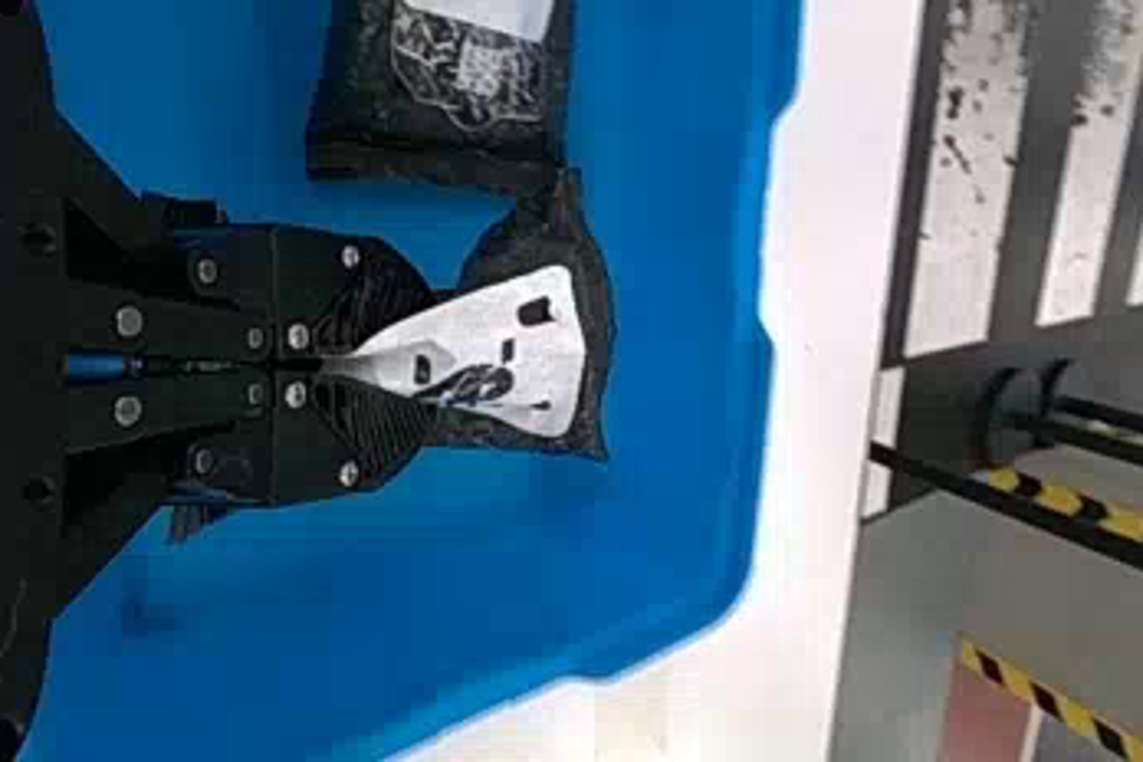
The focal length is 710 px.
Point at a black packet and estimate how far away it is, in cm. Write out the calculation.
Pixel: (441, 110)
Edges: (325, 69), (567, 87)
Apparent size = sqrt((567 - 325)**2 + (87 - 69)**2) = 243 px
Physical size ~ 7.7 cm
Depth = focal length * physical size / apparent size = 710 * 7.7 / 243 = 22.5 cm
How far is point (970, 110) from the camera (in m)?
1.762
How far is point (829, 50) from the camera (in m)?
0.355
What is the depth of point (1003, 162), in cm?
191.6
